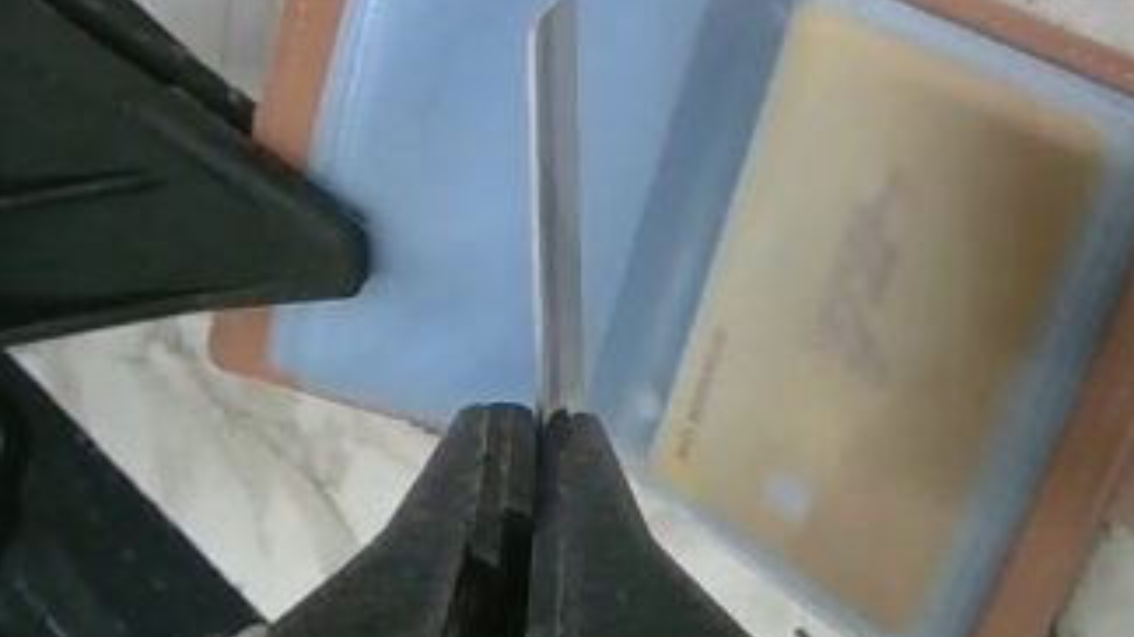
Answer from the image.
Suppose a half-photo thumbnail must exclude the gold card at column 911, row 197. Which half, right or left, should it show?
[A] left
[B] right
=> [A] left
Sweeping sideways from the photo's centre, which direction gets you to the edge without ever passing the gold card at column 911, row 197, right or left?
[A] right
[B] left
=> [B] left
